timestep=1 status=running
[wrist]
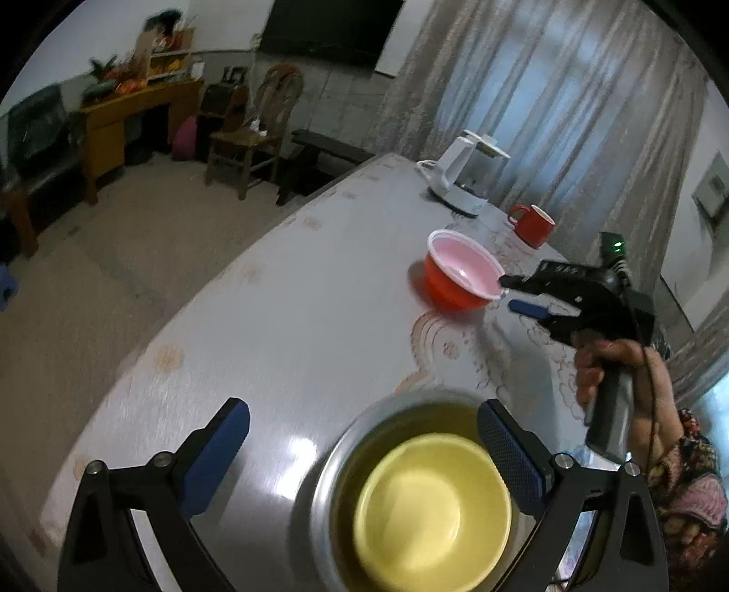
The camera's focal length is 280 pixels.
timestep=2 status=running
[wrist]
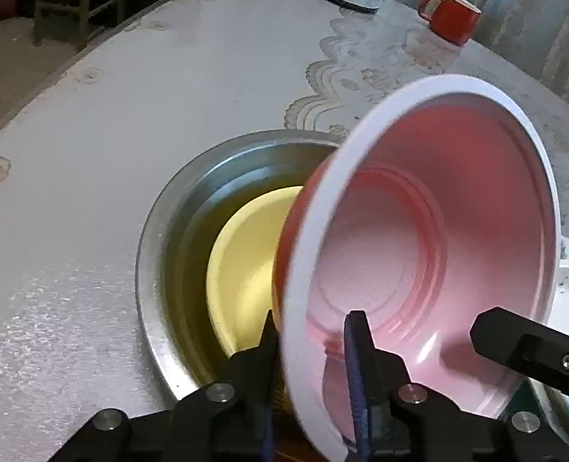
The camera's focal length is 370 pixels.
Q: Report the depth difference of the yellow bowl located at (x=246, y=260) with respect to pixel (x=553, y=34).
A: around -1.103 metres
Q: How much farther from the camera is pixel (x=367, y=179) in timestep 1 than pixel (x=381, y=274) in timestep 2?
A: 0.361 metres
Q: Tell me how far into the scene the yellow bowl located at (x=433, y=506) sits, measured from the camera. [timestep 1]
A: around 0.170 metres
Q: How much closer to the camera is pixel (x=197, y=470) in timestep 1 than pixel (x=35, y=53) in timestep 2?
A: 1.430 metres
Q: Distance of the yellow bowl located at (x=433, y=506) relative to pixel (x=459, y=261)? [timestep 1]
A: around 0.298 metres
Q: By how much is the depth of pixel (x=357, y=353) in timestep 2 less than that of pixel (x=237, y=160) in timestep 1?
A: 1.567 metres
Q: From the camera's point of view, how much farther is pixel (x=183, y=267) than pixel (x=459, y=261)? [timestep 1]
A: around 0.841 metres
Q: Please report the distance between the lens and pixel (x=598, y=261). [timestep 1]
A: around 1.312 metres
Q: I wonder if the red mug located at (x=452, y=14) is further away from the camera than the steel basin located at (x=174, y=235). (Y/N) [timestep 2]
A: Y
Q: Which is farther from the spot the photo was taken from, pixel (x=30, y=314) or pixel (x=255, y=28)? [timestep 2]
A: pixel (x=255, y=28)
